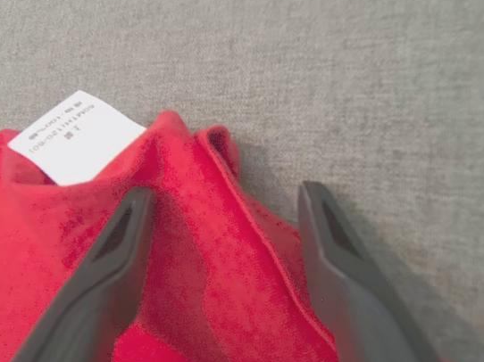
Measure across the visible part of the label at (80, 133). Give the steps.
True size ≈ 3.1 cm
Endpoints: (42, 169), (110, 106)
Apparent size = √((110 − 42)² + (169 − 106)²) = 93 px
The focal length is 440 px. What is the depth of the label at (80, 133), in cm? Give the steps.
Depth = focal length × true size / apparent size = 440 × 3.1 / 93 = 14.7 cm
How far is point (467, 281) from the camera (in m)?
0.083
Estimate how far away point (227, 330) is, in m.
0.105
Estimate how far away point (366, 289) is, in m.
0.076
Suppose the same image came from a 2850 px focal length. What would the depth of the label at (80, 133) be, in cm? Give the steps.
Depth = focal length × true size / apparent size = 2850 × 3.1 / 93 = 95.0 cm
